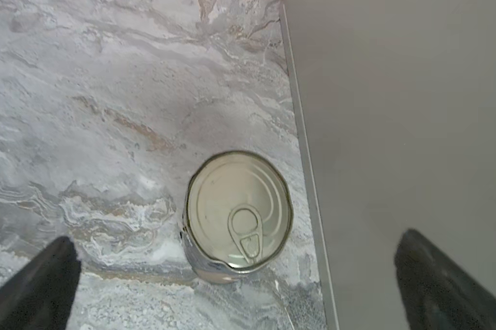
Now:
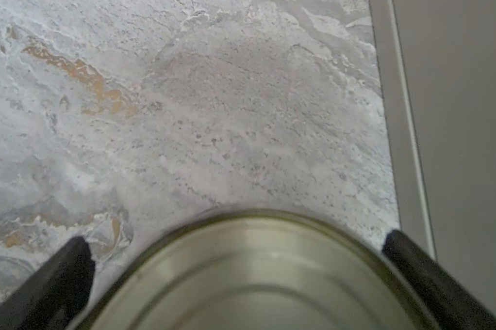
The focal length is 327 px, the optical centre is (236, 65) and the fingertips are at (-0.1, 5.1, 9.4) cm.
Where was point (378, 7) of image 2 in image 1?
[294, 92]
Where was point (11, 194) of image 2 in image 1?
[114, 191]
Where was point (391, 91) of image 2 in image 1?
[301, 135]
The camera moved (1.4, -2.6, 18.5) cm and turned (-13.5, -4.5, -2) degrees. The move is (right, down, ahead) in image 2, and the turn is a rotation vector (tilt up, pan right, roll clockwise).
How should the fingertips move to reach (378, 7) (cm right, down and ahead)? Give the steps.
Same point in image 1: (294, 92)
Lens distortion: small
Corrected for the turn = (294, 92) rotated by (13.5, 4.5, 2) degrees = (322, 17)
Parallax in x = 322 - 378 = -56 px
Pixels from centre = 322 - 236 = 86 px
Depth = (focal length * move right - pixels from centre * move ahead) / parallax = (327 * 1.4 - 86 * 18.5) / (-56) = (457.8 - 1591) / (-56) = -1133.2 / (-56) = 20.2 cm
Right of the camera ≈ 8.8 cm
Down from the camera ≈ -3.4 cm
From the fingertips = (right, down, depth) - fingertips = (8.8, -3.4, 20.2) - (-0.1, 5.1, 9.4) = (8.9, -8.5, 10.8) cm
Between the fingers? no
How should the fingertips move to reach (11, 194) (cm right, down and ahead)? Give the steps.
Same point in image 1: (114, 191)
Lens distortion: small
Corrected for the turn = (114, 191) rotated by (13.5, 4.5, 2) degrees = (146, 103)
Parallax in x = 146 - 11 = 135 px
Pixels from centre = 146 - 236 = -90 px
Depth = (focal length * move right - pixels from centre * move ahead) / parallax = (327 * 1.4 - (-90) * 18.5) / 135 = (457.8 - (-1665)) / 135 = 2122.8 / 135 = 15.7 cm
Right of the camera ≈ -10.8 cm
Down from the camera ≈ 5.7 cm
From the fingertips = (right, down, depth) - fingertips = (-10.8, 5.7, 15.7) - (-0.1, 5.1, 9.4) = (-10.7, 0.6, 6.3) cm
Between the fingers? no
